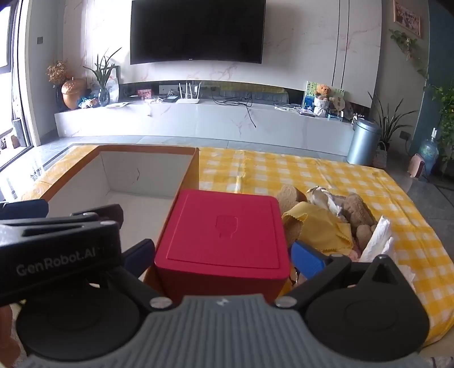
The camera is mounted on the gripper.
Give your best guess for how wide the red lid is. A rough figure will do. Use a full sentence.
The span of the red lid from edge to edge is 118 millimeters.
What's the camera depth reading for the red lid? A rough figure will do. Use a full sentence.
The distance from the camera to the red lid is 202 millimeters.
